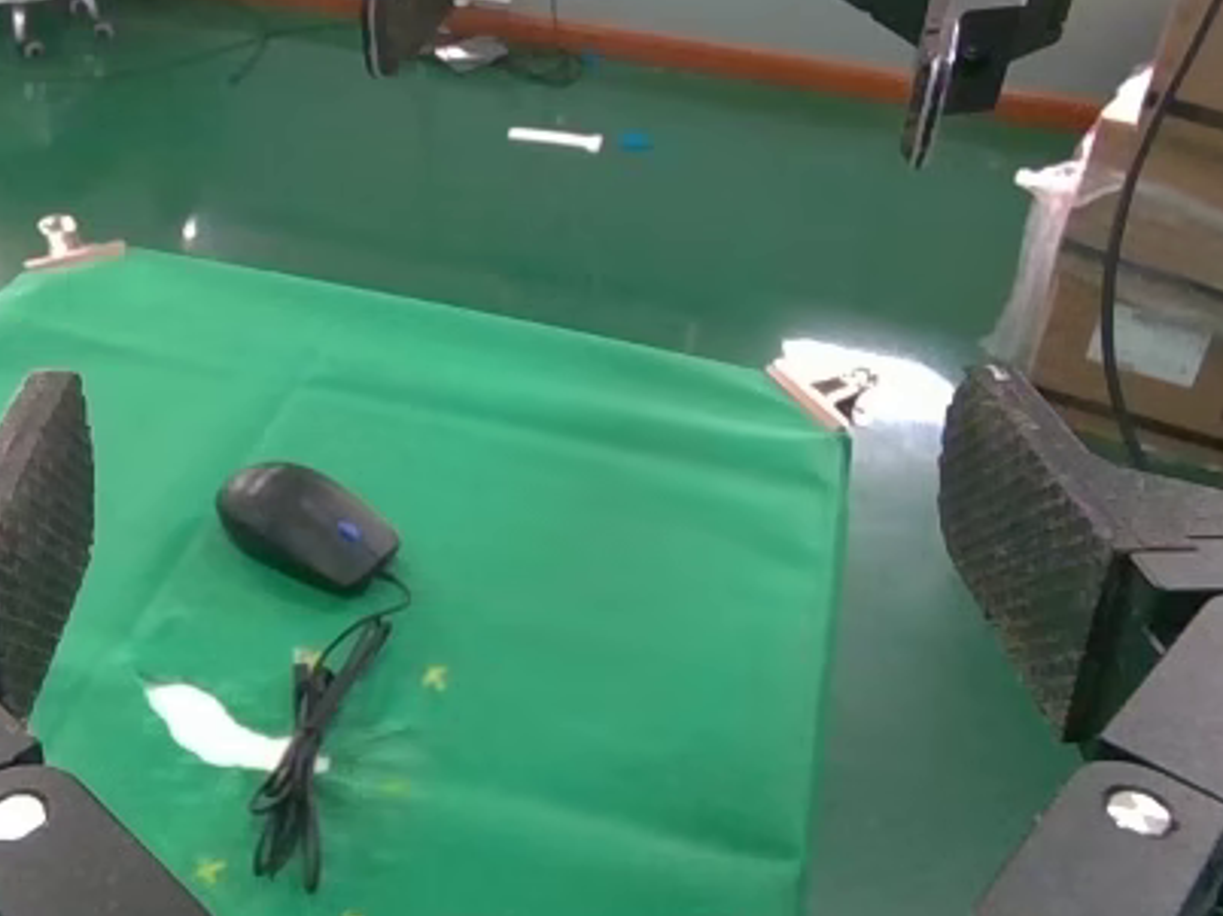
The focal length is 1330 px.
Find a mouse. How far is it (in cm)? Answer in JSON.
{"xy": [302, 521], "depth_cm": 70.3}
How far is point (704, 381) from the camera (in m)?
0.861
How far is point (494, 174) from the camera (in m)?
3.122
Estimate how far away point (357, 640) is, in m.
0.670
